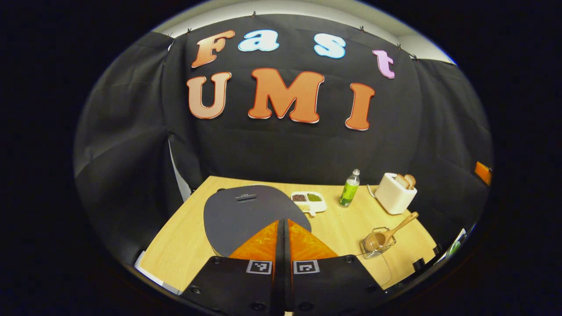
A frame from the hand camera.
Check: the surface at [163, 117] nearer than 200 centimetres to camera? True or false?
true
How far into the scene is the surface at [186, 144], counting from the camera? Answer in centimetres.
85.2 centimetres
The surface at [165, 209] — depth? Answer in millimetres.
738 millimetres
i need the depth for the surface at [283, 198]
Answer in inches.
14.0 inches
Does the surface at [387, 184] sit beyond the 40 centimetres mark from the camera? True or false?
true
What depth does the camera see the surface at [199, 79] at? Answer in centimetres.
61.0 centimetres
